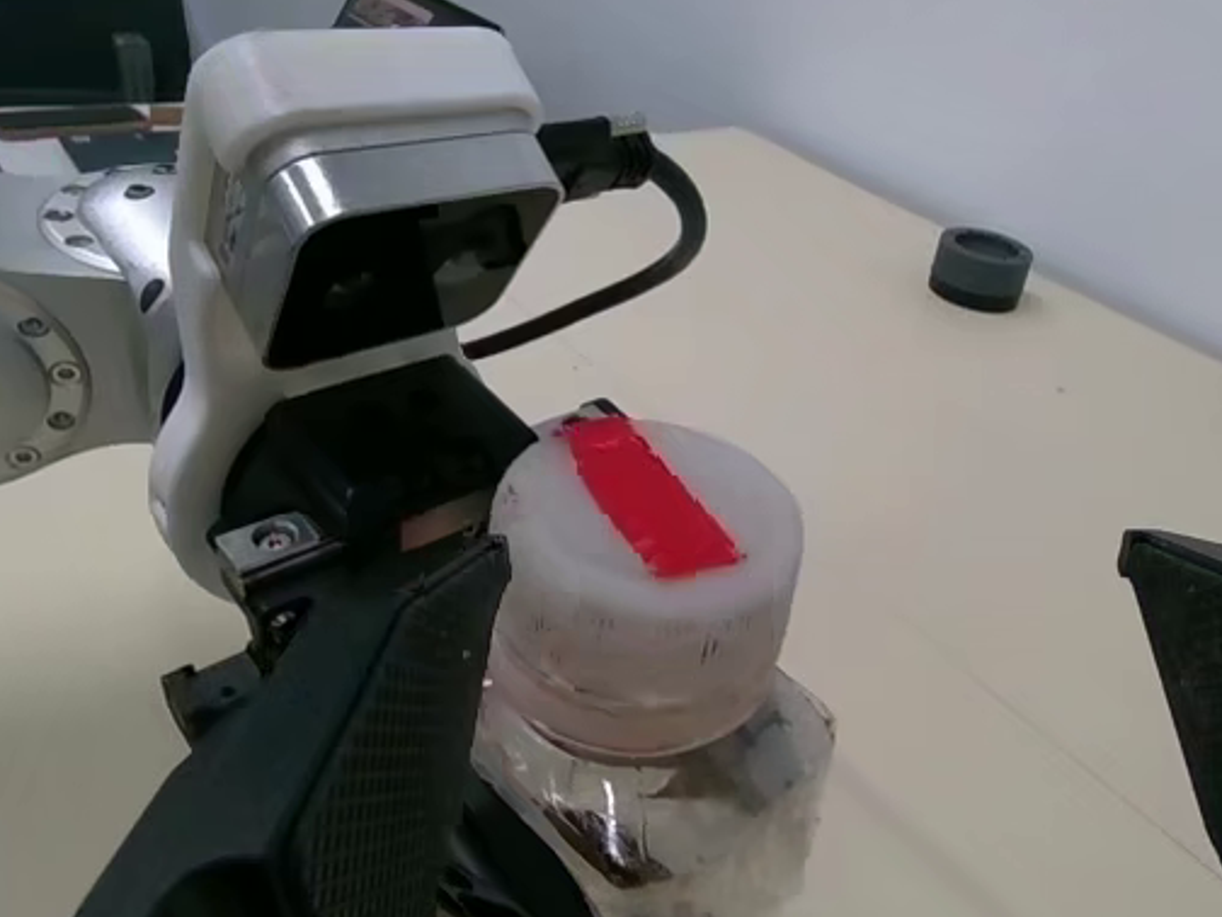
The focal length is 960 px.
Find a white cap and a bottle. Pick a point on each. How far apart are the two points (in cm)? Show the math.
White cap: at (629, 658), depth ~ 11.9 cm
Bottle: at (646, 731), depth ~ 12.7 cm
Offset in the image plane ~ 1.1 cm
Depth offset = 12.7 - 11.9 = 0.8 cm
Straight-line distance = sqrt(offset in the image plane**2 + depth offset**2) = sqrt(1.1**2 + 0.8**2) = 1.4 cm
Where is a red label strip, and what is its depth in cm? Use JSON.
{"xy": [677, 537], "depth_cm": 12.6}
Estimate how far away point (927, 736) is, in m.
0.32
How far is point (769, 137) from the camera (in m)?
0.92
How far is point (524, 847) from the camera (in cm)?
13.1
